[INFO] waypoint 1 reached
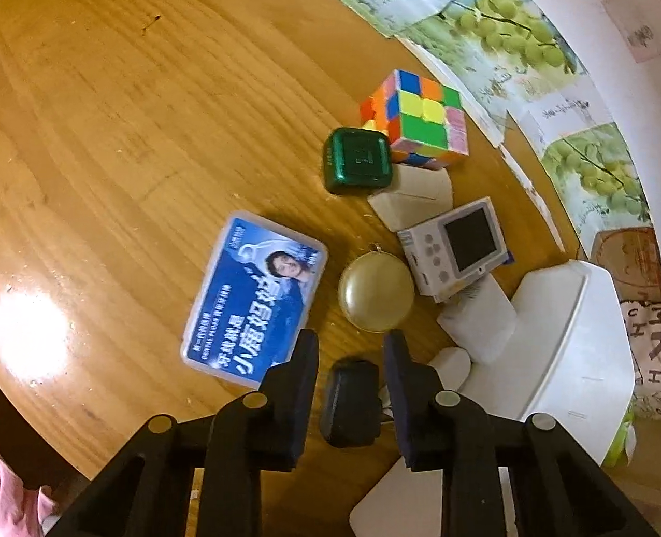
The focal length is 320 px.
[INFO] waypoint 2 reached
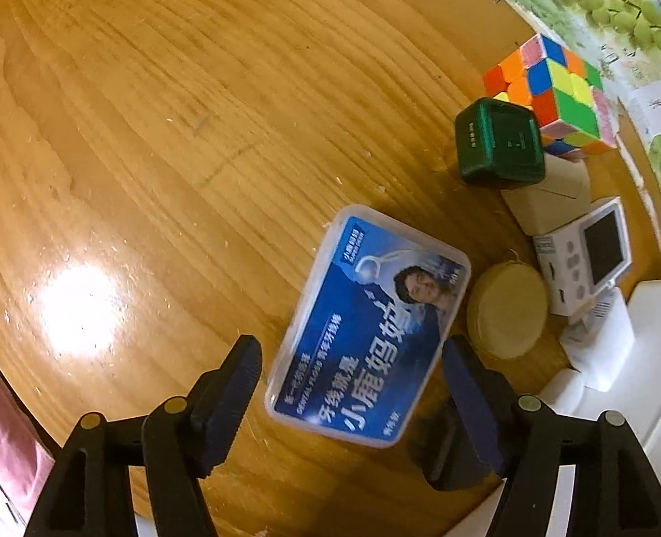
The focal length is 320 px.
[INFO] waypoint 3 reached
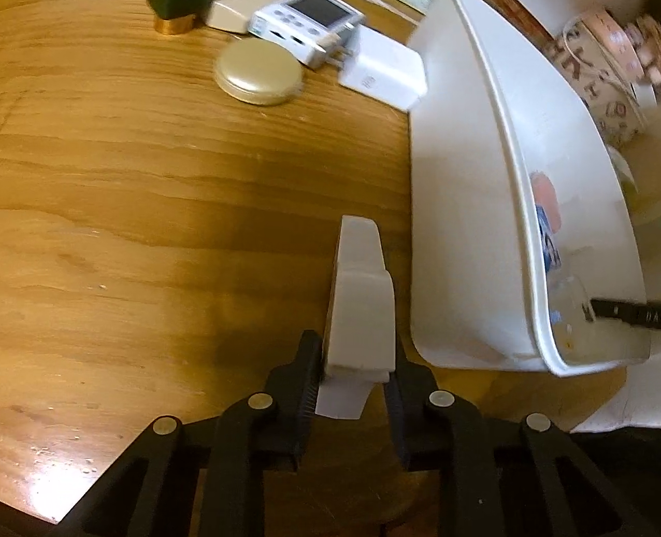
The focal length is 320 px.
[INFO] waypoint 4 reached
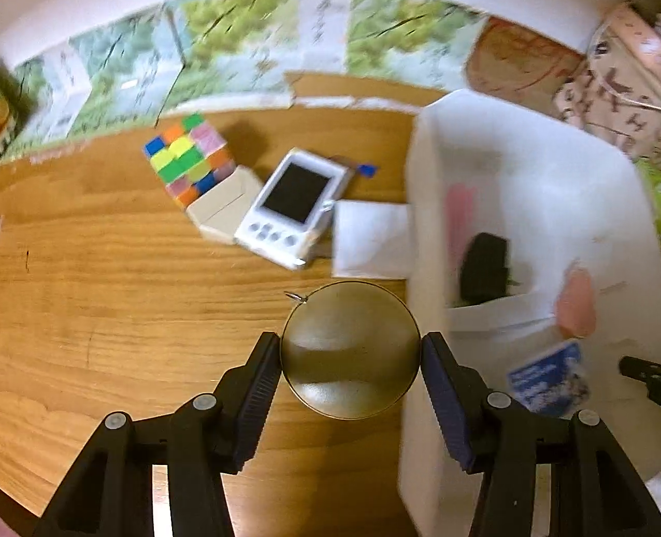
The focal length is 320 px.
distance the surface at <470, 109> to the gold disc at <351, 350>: 21.3 cm
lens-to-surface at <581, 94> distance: 27.4 cm
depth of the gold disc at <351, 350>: 10.4 cm
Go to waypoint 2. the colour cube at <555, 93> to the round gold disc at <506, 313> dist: 11.1 cm
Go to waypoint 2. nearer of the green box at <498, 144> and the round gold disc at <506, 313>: the green box
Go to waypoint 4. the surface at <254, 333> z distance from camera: 22.2 cm
